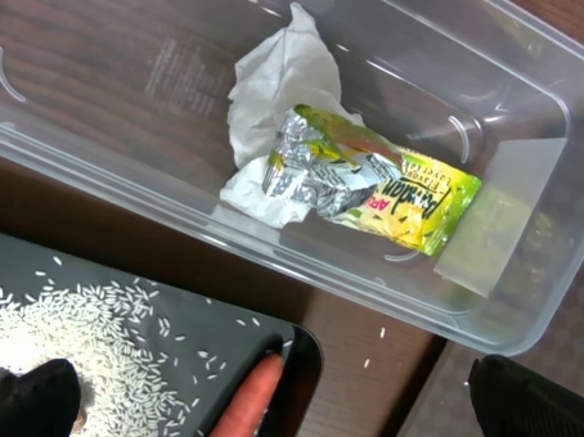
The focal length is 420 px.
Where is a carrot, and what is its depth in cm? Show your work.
Pixel: (252, 405)
Endpoints: (229, 403), (260, 423)
Size in pixels = sqrt((260 - 229)^2 + (423 - 403)^2) = 37 px
Actual size ≈ 2.3 cm
Depth = focal length * actual size / size in pixels = 420 * 2.3 / 37 = 26.1 cm
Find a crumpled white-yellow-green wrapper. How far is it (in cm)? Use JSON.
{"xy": [368, 180], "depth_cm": 18.1}
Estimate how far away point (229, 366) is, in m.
0.27
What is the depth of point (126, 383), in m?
0.27
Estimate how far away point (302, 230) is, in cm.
26.7
